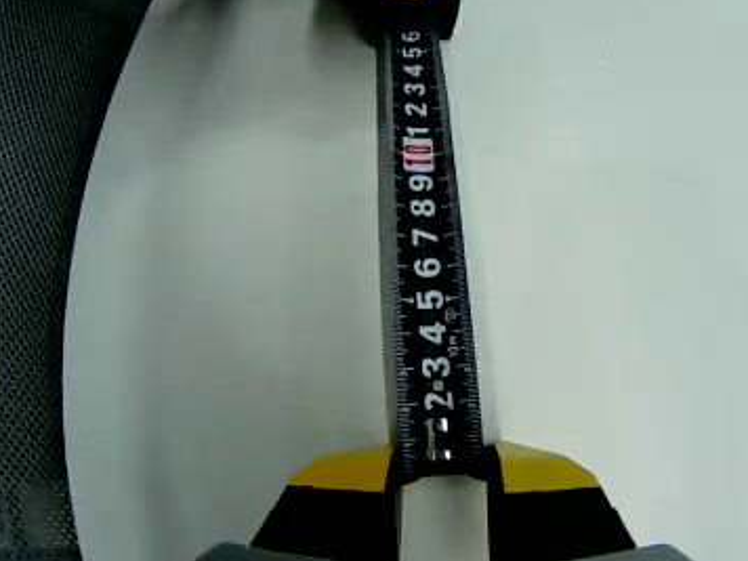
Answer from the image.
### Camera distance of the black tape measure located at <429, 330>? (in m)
0.124m

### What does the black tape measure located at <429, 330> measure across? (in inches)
0.9in

